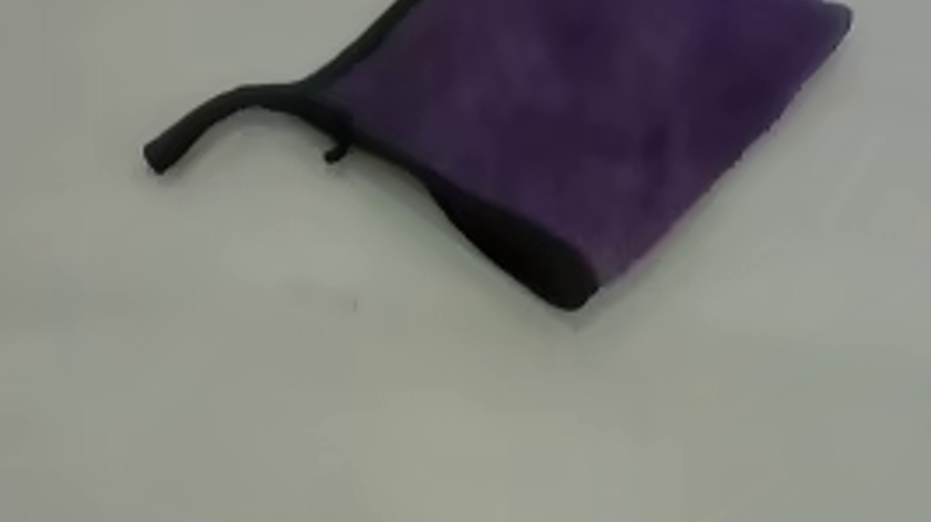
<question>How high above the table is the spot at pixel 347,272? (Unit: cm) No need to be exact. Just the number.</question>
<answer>0</answer>
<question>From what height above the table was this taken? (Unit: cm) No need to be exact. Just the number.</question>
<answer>46</answer>
